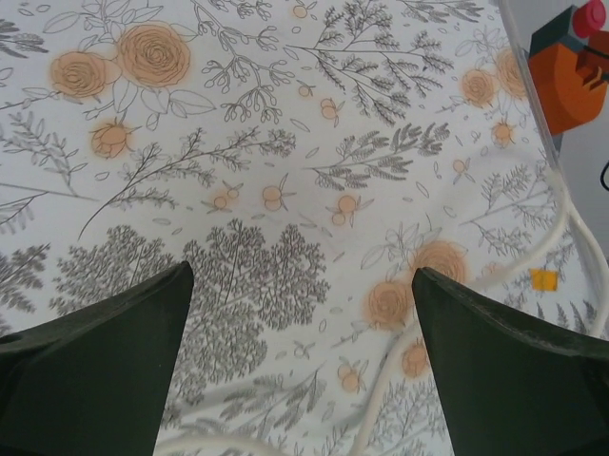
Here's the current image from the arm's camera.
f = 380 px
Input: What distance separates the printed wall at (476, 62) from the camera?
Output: 10.9 in
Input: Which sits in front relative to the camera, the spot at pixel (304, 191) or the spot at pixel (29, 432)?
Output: The spot at pixel (29, 432)
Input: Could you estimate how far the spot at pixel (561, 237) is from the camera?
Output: 10.9 in
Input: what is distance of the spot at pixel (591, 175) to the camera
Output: 12.0 in
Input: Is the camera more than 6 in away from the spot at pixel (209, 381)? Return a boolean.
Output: True
